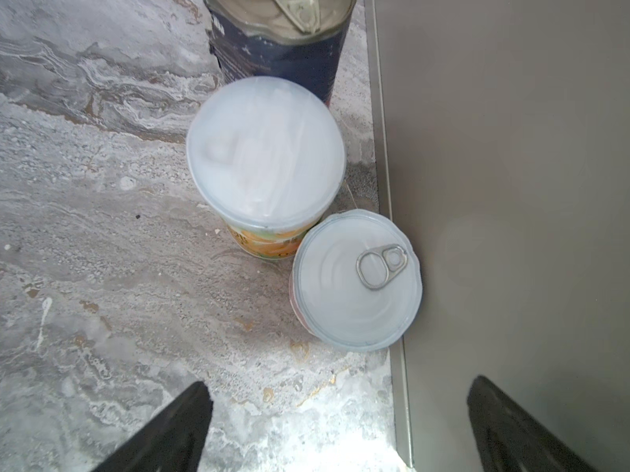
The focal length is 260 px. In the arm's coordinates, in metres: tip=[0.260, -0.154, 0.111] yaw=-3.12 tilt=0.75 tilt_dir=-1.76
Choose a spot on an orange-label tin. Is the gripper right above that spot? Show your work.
Orange-label tin: at (264, 155)
Where the gripper would land: (307, 357)
Error right in the picture ≈ -0.032 m
Error up in the picture ≈ 0.095 m
Picture right, in the arm's axes = (cos(yaw), sin(yaw)) = (cos(-3.12), sin(-3.12)) = (-1.000, -0.022)
Picture up, in the arm's axes = (-sin(yaw), cos(yaw)) = (0.022, -1.000)
Move = error right * picture right + error up * picture up = -0.032 * (-1.000, -0.022) + 0.095 * (0.022, -1.000) = (0.034, -0.094) m
New position = tip + move = (0.260, -0.154) + (0.034, -0.094) = (0.294, -0.248) m
Distance to move = sqrt(0.034^2 + (-0.094)^2) = 0.100 m
Lined up (within 0.02 m)? 0.100 >= 0.02, so no
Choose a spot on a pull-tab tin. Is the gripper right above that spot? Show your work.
Pull-tab tin: at (357, 281)
Where the gripper would land: (307, 357)
Error right in the picture ≈ 0.021 m
Error up in the picture ≈ 0.044 m
Picture right, in the arm's axes = (cos(yaw), sin(yaw)) = (cos(-3.12), sin(-3.12)) = (-1.000, -0.022)
Picture up, in the arm's axes = (-sin(yaw), cos(yaw)) = (0.022, -1.000)
Move = error right * picture right + error up * picture up = 0.021 * (-1.000, -0.022) + 0.044 * (0.022, -1.000) = (-0.020, -0.044) m
New position = tip + move = (0.260, -0.154) + (-0.020, -0.044) = (0.240, -0.198) m
Distance to move = sqrt((-0.020)^2 + (-0.044)^2) = 0.048 m
Lined up (within 0.02 m)? 0.048 >= 0.02, so no
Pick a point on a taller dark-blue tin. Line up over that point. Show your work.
Taller dark-blue tin: at (279, 40)
Where the gripper would land: (307, 357)
Error right in the picture ≈ -0.027 m
Error up in the picture ≈ 0.142 m
Picture right, in the arm's axes = (cos(yaw), sin(yaw)) = (cos(-3.12), sin(-3.12)) = (-1.000, -0.022)
Picture up, in the arm's axes = (-sin(yaw), cos(yaw)) = (0.022, -1.000)
Move = error right * picture right + error up * picture up = -0.027 * (-1.000, -0.022) + 0.142 * (0.022, -1.000) = (0.030, -0.141) m
New position = tip + move = (0.260, -0.154) + (0.030, -0.141) = (0.290, -0.295) m
Distance to move = sqrt(0.030^2 + (-0.141)^2) = 0.144 m
Lined up to begin with (within 0.02 m)? 0.144 >= 0.02, so no
